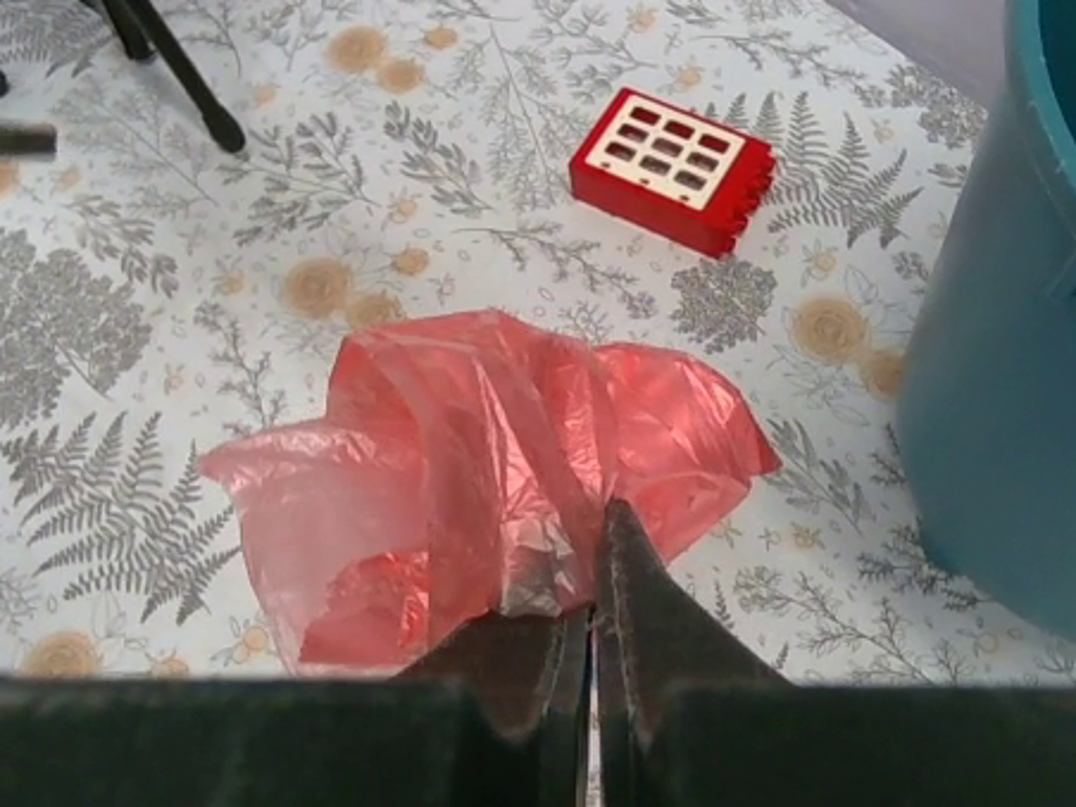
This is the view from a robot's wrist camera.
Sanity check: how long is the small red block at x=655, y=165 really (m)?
I make the small red block at x=655, y=165 about 0.102 meters.
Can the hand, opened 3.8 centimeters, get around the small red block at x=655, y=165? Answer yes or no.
No.
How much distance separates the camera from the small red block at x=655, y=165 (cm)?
That's 51.7 centimeters.
